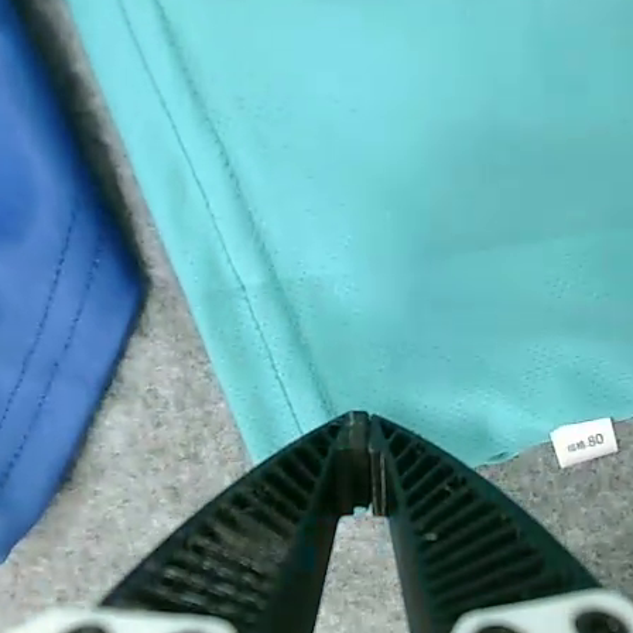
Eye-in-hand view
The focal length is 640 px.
> What does the small white label measure across? (in inches) Answer in a sentence.
I'd estimate 0.6 inches.
> Depth estimate for the small white label, please. (in inches) Answer in a sentence.
Its depth is about 6.2 inches.
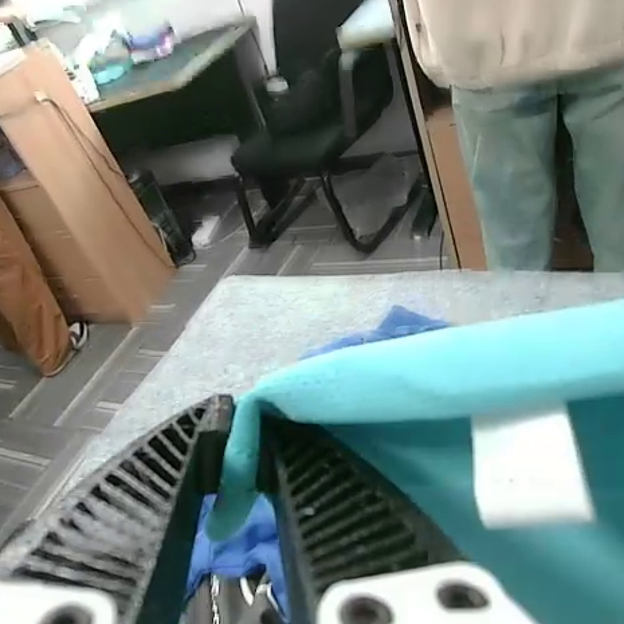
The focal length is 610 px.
> What does the wooden cabinet measure across? (in inches) Answer in a sentence.
I'd estimate 15.2 inches.
> Depth estimate for the black swivel chair, please. (in inches) Answer in a sentence.
Its depth is about 76.5 inches.
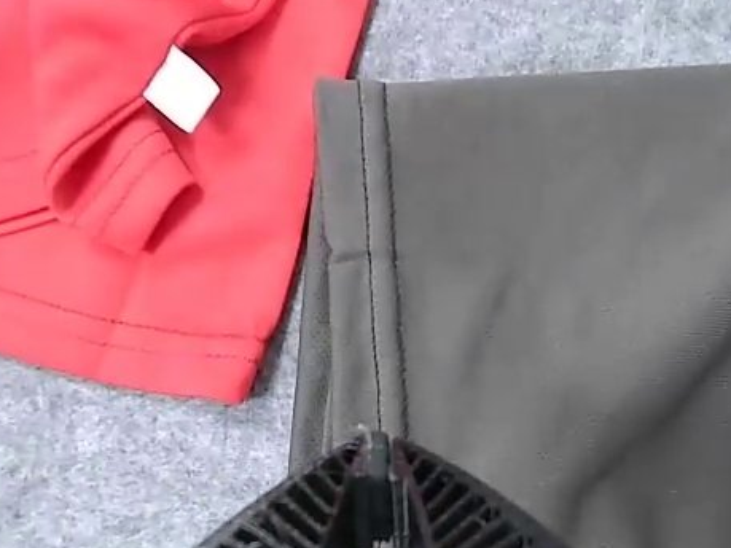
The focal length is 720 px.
> What does the white label measure across? (in inches) Answer in a sentence.
I'd estimate 0.7 inches.
> Depth estimate for the white label, please. (in inches) Answer in a sentence.
Its depth is about 7.5 inches.
